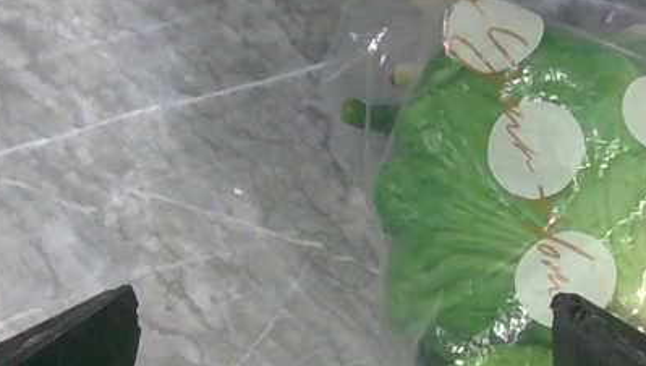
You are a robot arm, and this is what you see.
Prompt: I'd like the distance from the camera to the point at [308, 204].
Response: around 0.329m

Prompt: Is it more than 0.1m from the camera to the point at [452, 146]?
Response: yep

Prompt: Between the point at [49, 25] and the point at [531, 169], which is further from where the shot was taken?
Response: the point at [49, 25]

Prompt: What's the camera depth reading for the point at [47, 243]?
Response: around 0.327m

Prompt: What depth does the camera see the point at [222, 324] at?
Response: around 0.318m

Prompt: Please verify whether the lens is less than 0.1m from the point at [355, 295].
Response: nope

